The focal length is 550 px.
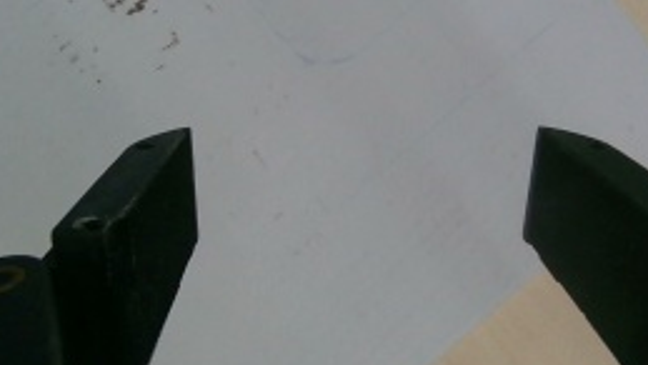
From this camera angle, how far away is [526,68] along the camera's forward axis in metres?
0.375

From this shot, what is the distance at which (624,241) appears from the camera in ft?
0.263

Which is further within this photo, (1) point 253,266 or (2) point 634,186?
(1) point 253,266

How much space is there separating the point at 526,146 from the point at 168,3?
26.2 cm

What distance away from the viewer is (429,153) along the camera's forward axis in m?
0.372

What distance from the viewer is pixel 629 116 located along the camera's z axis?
0.383 metres

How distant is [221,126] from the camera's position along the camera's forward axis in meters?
0.360

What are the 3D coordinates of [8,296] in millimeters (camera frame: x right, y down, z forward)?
(-38, 14, 65)

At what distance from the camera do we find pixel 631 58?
0.382 metres

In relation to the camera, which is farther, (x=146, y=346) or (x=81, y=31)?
(x=81, y=31)

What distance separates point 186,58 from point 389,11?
14.1 cm

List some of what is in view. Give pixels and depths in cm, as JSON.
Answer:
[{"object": "white sheet", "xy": [283, 23], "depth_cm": 36.0}]

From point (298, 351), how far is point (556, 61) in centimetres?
26.6

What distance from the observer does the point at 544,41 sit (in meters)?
0.375

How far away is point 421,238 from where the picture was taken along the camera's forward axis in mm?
374

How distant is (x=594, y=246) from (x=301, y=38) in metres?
0.299

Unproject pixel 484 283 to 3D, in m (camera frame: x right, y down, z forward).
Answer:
(0.109, 0.068, 0.379)

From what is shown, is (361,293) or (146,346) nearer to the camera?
(146,346)
